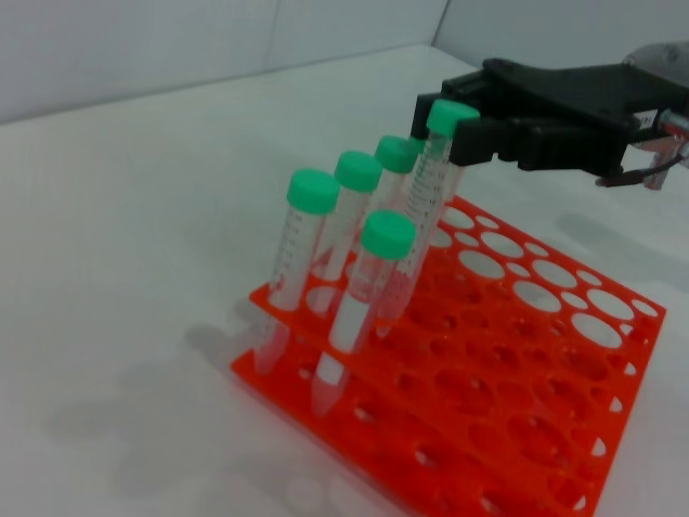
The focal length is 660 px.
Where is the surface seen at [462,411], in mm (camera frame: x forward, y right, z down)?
(292, 52, 67)

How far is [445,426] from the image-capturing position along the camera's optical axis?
26.8 centimetres

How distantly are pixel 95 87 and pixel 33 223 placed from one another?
0.584ft

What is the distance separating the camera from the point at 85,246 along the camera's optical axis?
0.377 metres

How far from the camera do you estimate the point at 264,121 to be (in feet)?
1.927

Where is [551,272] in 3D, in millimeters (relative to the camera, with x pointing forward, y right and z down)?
(457, 142, 10)

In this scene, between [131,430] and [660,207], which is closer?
[131,430]

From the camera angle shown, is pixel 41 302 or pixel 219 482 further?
pixel 41 302

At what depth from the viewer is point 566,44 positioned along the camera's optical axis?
893 mm

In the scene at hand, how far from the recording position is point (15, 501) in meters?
0.248

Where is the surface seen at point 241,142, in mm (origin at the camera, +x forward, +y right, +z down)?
(540, -85, -95)

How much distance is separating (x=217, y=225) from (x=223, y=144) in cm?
11.9

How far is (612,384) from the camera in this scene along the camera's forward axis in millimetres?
346

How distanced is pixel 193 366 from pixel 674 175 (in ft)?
2.280

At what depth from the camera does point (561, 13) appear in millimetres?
884

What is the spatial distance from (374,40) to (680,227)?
0.421 m

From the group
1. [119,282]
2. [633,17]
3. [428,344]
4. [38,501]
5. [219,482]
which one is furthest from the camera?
[633,17]

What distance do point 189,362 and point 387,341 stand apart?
10.0 cm

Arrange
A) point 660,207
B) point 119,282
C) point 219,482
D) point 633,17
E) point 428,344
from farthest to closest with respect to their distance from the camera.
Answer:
point 633,17 → point 660,207 → point 119,282 → point 428,344 → point 219,482

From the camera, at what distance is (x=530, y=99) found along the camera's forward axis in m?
0.291

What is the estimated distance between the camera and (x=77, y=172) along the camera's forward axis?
0.435 meters

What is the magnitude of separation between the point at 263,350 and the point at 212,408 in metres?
0.035
